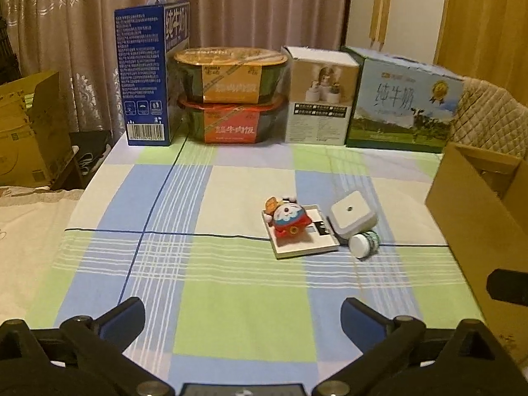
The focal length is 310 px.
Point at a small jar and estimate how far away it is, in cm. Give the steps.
Pixel: (365, 243)
Edges: (360, 232), (368, 257)
Size in pixels = √((368 − 360)² + (257 − 232)²) = 26 px
Actual size ≈ 3.5 cm
Depth = focal length × actual size / size in pixels = 310 × 3.5 / 26 = 41.7 cm
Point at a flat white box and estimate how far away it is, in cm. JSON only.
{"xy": [306, 235], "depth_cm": 42.0}
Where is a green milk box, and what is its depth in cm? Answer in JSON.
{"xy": [402, 101], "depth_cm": 54.3}
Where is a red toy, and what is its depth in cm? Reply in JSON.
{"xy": [289, 221], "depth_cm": 38.6}
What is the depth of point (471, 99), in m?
0.619
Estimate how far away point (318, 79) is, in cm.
51.9
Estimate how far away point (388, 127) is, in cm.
58.5
